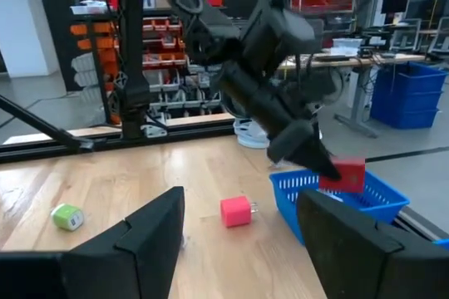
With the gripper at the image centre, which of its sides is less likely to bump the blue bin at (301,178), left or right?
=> left
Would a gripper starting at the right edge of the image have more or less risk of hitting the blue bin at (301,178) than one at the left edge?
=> more
